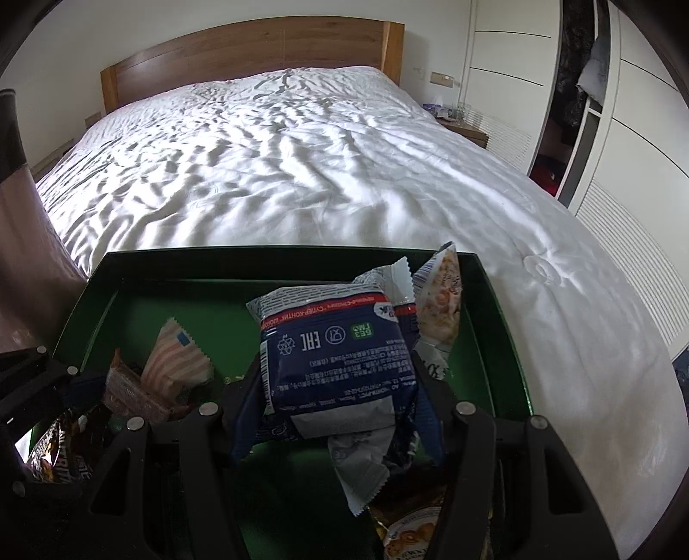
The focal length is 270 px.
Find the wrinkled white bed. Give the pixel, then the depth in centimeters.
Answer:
(302,151), 34.2 centimeters

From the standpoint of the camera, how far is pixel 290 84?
0.850 metres

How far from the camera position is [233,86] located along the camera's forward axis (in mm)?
908

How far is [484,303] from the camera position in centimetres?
15.2

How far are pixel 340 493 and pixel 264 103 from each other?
97.8cm

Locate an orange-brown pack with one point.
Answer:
[409, 534]

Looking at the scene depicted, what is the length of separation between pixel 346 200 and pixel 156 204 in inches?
8.55

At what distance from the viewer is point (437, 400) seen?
0.260ft

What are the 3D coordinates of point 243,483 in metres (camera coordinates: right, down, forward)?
(-0.045, 0.096, 0.098)

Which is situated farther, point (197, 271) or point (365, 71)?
point (365, 71)

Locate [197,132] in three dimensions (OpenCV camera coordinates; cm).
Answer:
(-32.6, -36.9, 48.4)

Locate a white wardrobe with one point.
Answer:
[625, 129]

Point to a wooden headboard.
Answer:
[241, 56]

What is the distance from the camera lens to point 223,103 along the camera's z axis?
78.0 centimetres

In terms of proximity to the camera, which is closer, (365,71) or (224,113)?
(224,113)

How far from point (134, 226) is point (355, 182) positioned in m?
0.245

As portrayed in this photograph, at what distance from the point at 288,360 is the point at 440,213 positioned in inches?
8.28

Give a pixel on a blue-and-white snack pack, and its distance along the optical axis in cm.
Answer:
(340, 353), 9.5 cm

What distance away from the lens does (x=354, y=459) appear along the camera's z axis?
8.5 centimetres

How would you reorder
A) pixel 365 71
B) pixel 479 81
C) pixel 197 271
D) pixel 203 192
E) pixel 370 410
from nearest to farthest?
pixel 370 410
pixel 197 271
pixel 203 192
pixel 365 71
pixel 479 81

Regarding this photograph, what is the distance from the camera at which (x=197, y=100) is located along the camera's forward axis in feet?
2.641

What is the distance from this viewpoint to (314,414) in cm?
8.8
